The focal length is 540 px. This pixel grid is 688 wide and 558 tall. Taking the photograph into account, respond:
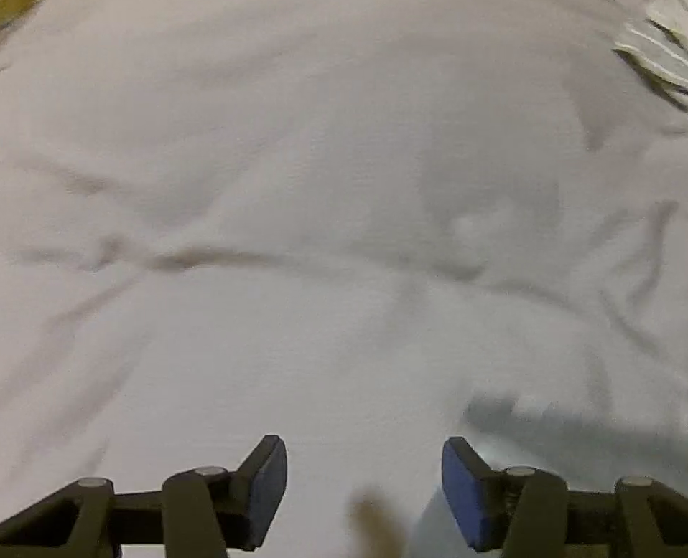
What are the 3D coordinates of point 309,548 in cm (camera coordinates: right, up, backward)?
(-1.2, -9.0, -16.5)

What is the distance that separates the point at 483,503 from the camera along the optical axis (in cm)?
9.3

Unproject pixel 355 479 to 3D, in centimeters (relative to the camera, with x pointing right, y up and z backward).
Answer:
(0.4, -6.8, -17.4)

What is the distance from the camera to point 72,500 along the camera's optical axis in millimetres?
83

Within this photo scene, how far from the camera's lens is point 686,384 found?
0.517 ft

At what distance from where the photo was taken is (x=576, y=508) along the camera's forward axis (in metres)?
0.08

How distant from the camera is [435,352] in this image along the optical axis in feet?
0.62

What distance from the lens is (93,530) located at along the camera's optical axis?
0.07 meters

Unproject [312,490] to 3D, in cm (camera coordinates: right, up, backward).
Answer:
(-1.1, -7.3, -17.6)

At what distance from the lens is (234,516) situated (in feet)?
0.30

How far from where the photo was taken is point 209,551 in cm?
6.8

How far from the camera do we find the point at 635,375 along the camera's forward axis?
166 mm
